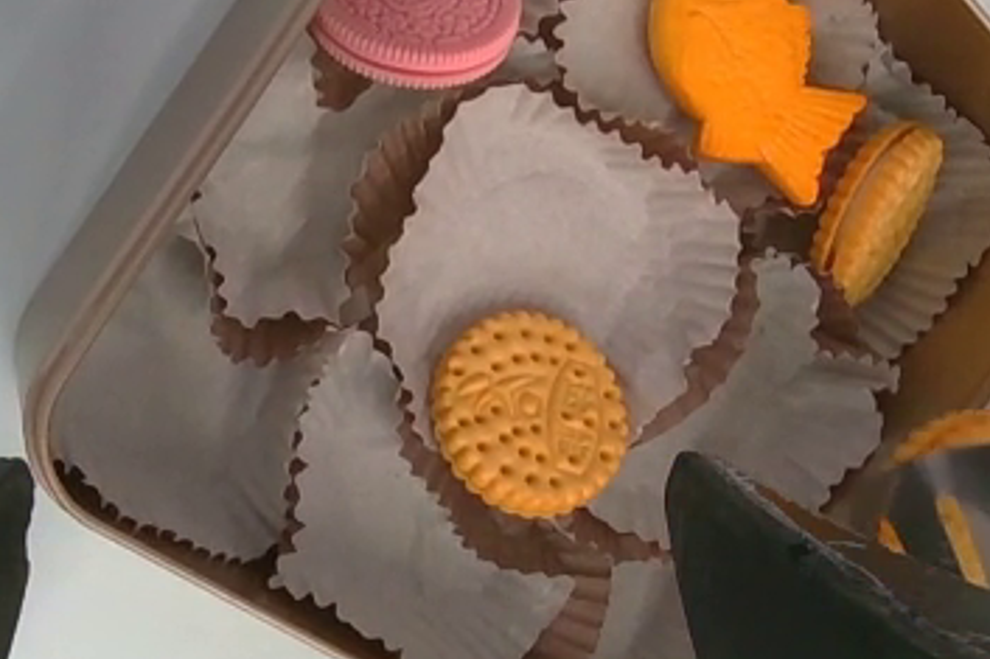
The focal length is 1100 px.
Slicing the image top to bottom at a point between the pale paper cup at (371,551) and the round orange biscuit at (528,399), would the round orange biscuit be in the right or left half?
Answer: right
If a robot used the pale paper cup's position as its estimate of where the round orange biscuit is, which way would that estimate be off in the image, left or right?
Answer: left
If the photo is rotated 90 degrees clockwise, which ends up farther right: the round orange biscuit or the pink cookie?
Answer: the pink cookie
